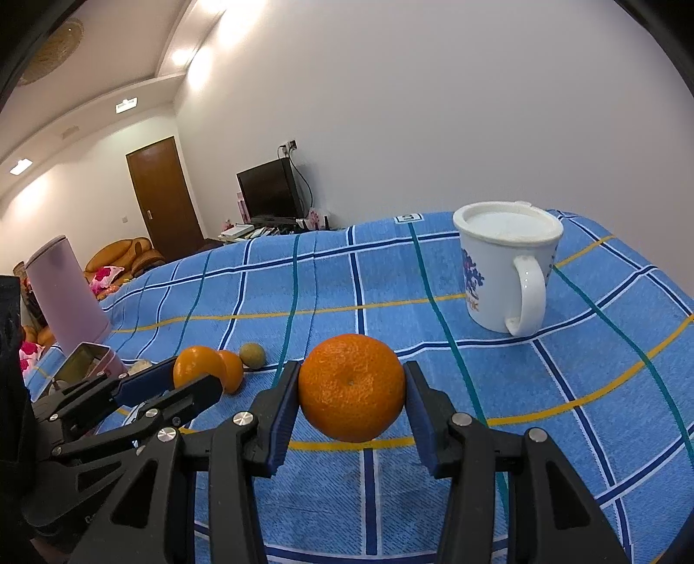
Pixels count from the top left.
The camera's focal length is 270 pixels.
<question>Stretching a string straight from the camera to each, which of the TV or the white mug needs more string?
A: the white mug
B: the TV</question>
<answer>B</answer>
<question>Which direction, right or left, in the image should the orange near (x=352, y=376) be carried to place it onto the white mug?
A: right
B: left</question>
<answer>A</answer>
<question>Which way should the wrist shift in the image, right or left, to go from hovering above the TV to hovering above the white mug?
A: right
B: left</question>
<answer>A</answer>
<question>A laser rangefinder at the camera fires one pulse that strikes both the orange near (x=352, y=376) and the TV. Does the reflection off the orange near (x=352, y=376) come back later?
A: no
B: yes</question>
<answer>A</answer>
